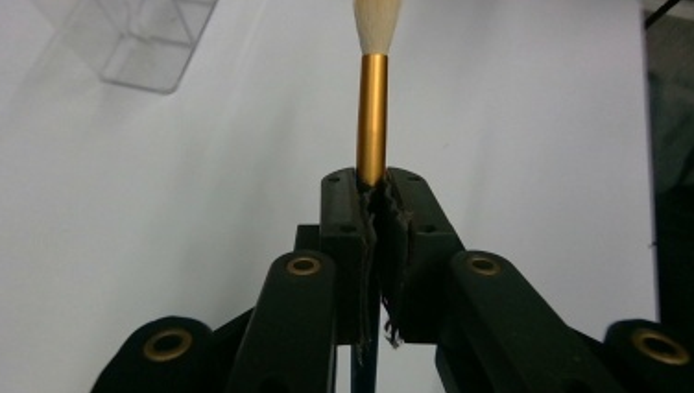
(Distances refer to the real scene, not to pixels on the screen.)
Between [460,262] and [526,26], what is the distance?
0.933ft

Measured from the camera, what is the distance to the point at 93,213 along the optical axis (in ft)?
0.79

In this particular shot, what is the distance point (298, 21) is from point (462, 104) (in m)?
0.14

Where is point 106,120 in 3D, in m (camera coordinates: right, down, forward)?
(-0.164, -0.051, 0.264)

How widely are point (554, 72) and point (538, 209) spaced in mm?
105

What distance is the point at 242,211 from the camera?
9.57 inches

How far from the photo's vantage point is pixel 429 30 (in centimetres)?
29.4

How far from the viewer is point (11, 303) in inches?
8.72

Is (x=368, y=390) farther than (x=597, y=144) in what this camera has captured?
No

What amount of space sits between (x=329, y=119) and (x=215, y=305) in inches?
5.35

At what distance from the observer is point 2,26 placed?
29.3 centimetres

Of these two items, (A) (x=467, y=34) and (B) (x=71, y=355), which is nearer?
(B) (x=71, y=355)

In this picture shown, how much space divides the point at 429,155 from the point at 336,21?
12.7 cm

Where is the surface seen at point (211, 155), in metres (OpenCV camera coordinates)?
(-0.088, -0.026, 0.256)

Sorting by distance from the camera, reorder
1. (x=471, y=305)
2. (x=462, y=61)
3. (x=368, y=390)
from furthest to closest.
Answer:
(x=462, y=61) → (x=368, y=390) → (x=471, y=305)

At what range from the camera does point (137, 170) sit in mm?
252

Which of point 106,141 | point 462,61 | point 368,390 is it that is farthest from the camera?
point 462,61

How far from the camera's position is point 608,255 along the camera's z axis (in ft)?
0.78

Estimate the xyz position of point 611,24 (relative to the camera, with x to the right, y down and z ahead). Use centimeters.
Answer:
(19.5, -12.7, 29.9)

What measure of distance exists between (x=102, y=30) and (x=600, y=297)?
0.32 metres

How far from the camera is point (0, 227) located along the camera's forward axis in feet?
0.78

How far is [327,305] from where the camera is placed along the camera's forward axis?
2.45 inches

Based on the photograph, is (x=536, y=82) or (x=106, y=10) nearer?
(x=106, y=10)
